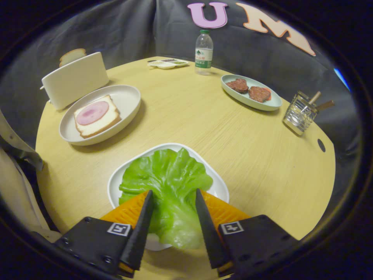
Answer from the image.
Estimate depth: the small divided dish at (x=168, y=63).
approx. 47.5 centimeters
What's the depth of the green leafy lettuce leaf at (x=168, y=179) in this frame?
approx. 14.8 centimeters
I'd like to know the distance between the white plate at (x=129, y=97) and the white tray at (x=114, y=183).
approx. 23.5 centimeters
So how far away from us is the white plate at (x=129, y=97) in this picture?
approx. 27.7 centimeters
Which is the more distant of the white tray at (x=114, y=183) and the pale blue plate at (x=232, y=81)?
the pale blue plate
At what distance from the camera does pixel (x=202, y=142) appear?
approx. 21.2 centimeters
